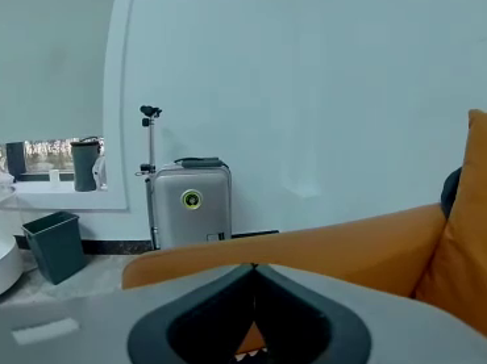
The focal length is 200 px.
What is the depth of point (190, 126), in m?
0.954
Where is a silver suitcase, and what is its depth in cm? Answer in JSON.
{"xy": [191, 191], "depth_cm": 73.3}
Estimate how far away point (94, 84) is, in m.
0.826
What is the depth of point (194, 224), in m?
0.763
